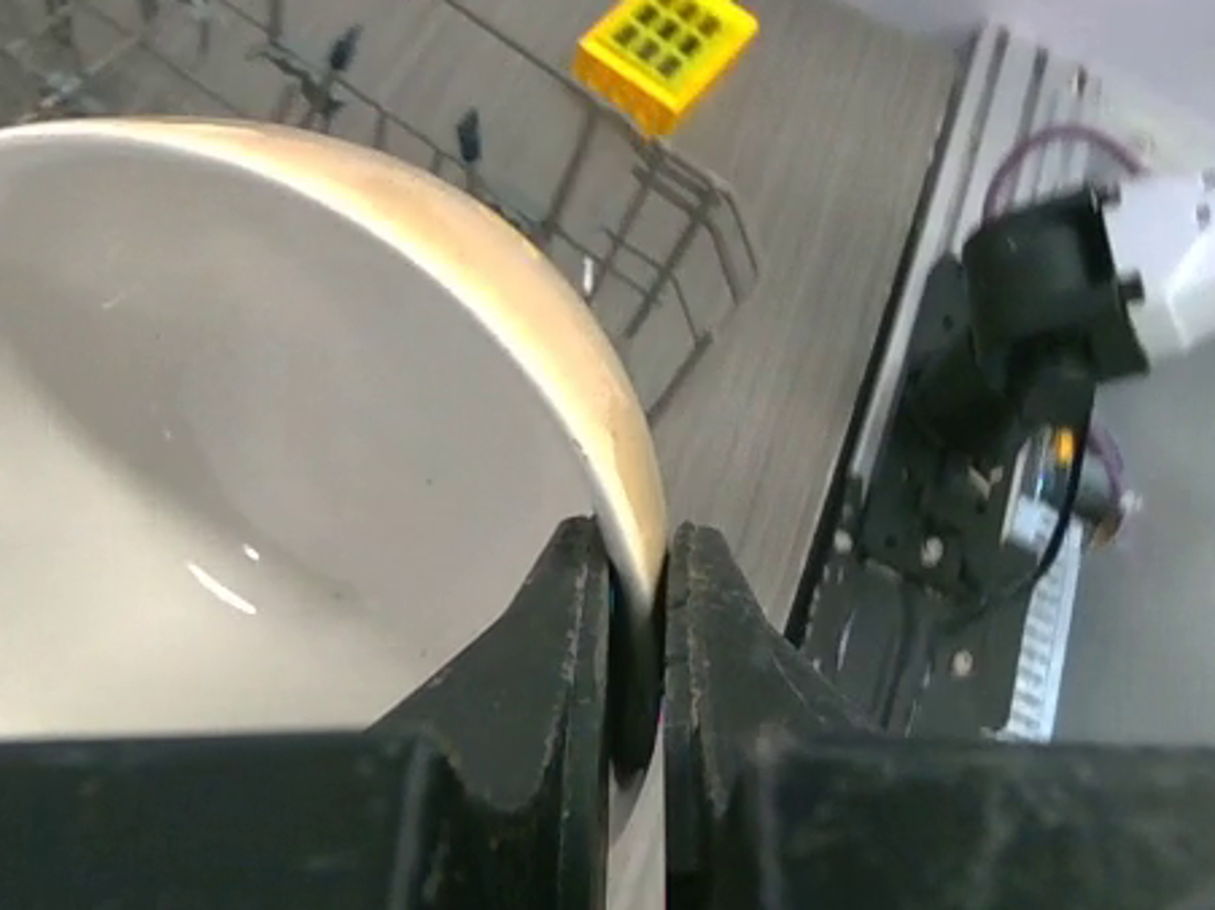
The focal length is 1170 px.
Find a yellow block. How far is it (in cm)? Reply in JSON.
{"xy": [655, 55], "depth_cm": 62.9}
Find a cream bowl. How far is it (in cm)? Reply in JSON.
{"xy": [195, 407], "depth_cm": 18.9}
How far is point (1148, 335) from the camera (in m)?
0.47
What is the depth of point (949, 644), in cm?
54.9
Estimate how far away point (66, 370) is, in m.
0.17
